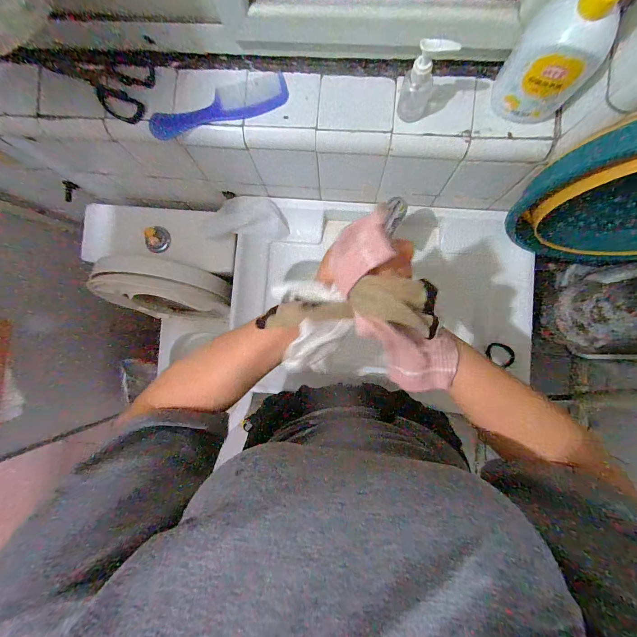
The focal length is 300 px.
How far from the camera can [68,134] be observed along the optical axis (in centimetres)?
51.0

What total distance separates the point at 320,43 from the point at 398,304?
39.4 cm

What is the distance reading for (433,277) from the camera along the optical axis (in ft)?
2.109

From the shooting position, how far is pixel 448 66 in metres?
0.416

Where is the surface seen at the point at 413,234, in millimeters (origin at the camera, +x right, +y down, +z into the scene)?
(196, -174, 622)

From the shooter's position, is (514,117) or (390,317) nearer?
(390,317)

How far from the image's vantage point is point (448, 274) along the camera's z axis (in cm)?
63.2

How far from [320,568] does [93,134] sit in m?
0.691

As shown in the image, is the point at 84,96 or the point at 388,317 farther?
the point at 84,96

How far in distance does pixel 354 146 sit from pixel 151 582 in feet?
1.667

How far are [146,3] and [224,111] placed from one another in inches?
5.35

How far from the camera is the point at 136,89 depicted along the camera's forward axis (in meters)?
0.441

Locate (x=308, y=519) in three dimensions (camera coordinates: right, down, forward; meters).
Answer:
(-0.006, 0.124, 0.185)

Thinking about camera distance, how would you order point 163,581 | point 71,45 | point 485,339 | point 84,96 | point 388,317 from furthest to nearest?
1. point 485,339
2. point 84,96
3. point 71,45
4. point 388,317
5. point 163,581

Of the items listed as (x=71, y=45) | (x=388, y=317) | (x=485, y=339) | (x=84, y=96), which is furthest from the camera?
(x=485, y=339)

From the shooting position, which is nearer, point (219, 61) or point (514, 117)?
point (514, 117)

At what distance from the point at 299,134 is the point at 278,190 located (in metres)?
0.171

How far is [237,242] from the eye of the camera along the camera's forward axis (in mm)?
635

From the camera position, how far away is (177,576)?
6.28 inches

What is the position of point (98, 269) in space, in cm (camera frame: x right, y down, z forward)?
(-48.3, -10.8, 66.1)

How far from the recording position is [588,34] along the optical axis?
295 mm

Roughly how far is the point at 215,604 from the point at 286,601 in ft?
0.117

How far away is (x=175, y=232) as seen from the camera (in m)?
0.663
